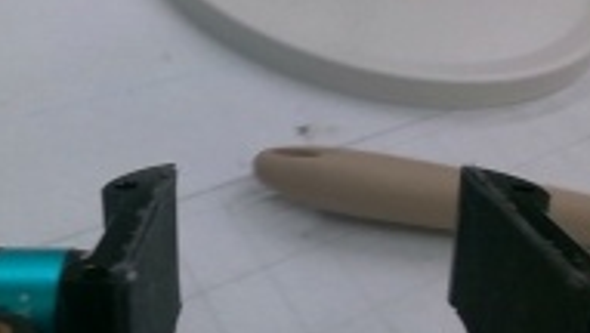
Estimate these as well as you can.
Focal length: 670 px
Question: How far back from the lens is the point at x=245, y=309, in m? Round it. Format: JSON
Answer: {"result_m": 0.17}

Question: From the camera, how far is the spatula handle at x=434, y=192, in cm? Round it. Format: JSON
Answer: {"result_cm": 19}

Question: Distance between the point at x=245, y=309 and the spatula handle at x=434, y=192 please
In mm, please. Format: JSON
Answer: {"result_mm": 63}

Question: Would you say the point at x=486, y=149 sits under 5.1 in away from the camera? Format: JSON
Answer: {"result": false}

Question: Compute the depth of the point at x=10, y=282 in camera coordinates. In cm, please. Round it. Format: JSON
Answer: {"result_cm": 8}

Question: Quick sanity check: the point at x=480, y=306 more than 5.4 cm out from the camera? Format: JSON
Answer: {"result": true}

